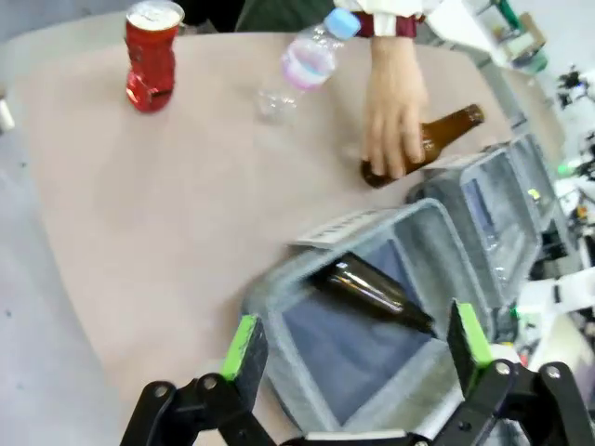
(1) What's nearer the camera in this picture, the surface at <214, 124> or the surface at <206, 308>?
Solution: surface at <206, 308>
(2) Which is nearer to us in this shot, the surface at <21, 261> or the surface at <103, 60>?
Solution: surface at <21, 261>
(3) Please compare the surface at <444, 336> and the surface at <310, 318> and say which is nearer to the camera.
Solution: surface at <310, 318>
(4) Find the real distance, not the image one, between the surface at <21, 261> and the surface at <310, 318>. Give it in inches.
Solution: 11.9
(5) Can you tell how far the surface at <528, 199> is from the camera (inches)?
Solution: 23.4
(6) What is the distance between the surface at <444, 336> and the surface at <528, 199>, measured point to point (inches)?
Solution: 14.9
